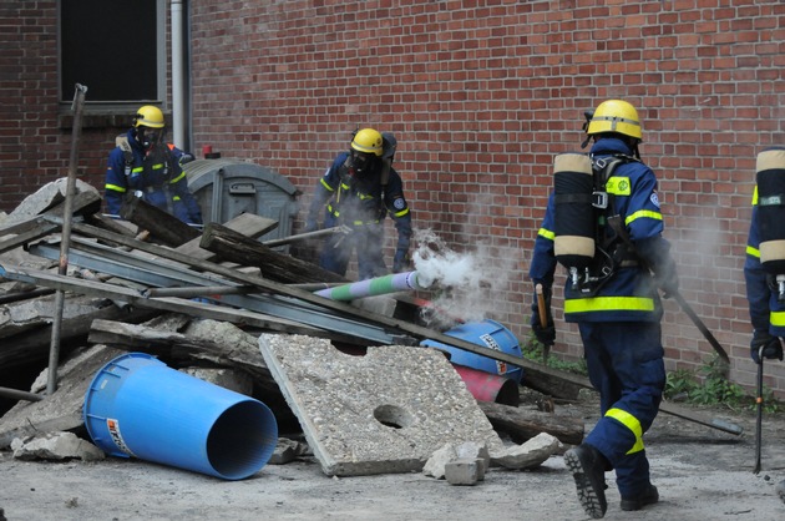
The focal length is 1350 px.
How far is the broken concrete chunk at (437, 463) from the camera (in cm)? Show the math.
Edges: (451, 443), (429, 477)
Real size ≈ 21.4 cm
Size in pixels = √((451 − 429)² + (477 − 443)²) = 40 px
Distance = focal length × real size ÷ size in pixels = 1350 × 21.4 ÷ 40 = 722.2 cm
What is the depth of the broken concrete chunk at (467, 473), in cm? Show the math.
Edges: (444, 472), (485, 472)
Real size ≈ 20.8 cm
Size in pixels = 485 − 444 = 41 px
Distance = focal length × real size ÷ size in pixels = 1350 × 20.8 ÷ 41 = 684.9 cm
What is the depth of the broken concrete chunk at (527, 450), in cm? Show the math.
Edges: (497, 466), (559, 440)
Real size ≈ 36.4 cm
Size in pixels = √((559 − 497)² + (466 − 440)²) = 67 px
Distance = focal length × real size ÷ size in pixels = 1350 × 36.4 ÷ 67 = 733.4 cm
